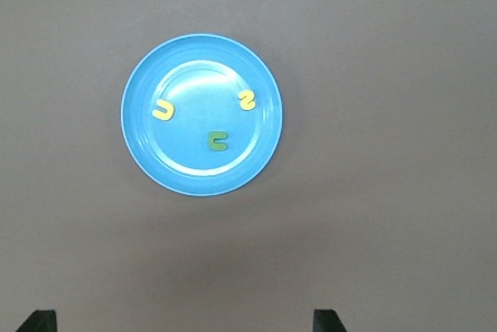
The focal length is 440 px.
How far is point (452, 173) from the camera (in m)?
0.557
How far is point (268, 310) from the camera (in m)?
0.580
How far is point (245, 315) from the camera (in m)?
0.582
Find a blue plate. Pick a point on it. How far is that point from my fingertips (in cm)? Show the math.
Where the fingertips would meet: pixel (186, 319), depth ≈ 16.4 cm
Blue plate: pixel (202, 105), depth ≈ 54.7 cm
Ahead = object depth − fingertip depth = 54.7 − 16.4 = 38.3 cm
Right of the fingertips ≈ -0.5 cm
Down from the fingertips ≈ -12.4 cm
Straight-line distance = √(ahead² + right² + down²) = √(38.3² + (-0.5)² + (-12.4)²) = 40.3 cm
